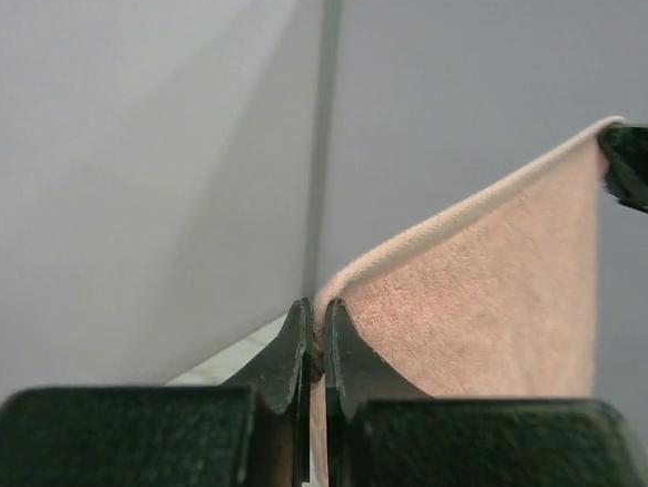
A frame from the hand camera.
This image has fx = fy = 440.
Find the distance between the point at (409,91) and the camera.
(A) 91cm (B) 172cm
A
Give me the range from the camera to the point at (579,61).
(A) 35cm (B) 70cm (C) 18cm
B
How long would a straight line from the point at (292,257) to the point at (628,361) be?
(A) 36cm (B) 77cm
B
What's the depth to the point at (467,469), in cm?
3cm
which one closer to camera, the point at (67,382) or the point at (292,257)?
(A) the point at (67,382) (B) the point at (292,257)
A
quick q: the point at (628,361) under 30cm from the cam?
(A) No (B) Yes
A
